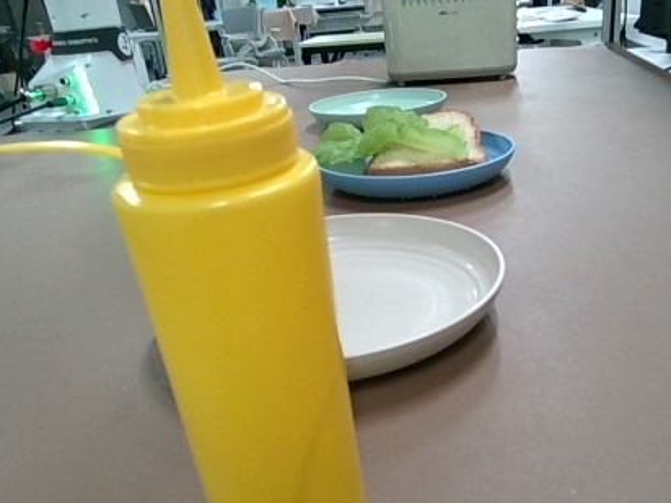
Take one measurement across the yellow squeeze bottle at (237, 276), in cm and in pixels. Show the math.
Physical size ~ 4.3 cm
Edge pixels: (147, 305), (326, 249)
Size in pixels = sqrt((326 - 147)**2 + (305 - 249)**2) = 188 px
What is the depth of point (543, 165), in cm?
63.1
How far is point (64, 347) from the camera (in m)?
0.362
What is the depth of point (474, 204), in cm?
53.6
